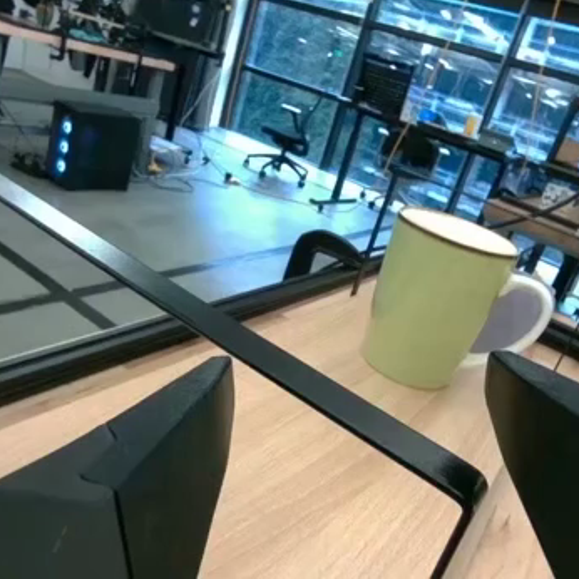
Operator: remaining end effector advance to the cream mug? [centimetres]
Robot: ~25.4 centimeters.
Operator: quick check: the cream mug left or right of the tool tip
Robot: Right.
